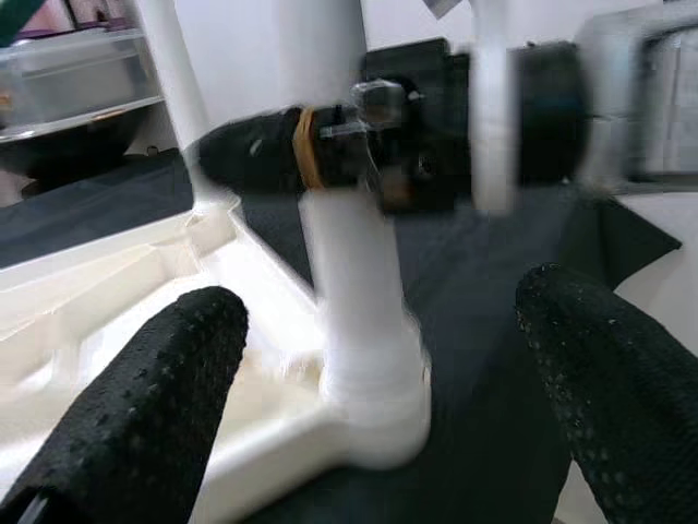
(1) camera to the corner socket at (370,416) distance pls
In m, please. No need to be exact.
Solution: 0.21
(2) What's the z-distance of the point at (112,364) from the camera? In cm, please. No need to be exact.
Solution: 7
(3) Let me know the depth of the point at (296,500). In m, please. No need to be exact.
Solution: 0.20
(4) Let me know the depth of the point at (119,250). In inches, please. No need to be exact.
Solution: 15
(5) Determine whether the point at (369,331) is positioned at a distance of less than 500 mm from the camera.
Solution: Yes.
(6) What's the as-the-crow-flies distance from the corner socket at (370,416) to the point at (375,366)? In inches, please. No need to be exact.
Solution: 1
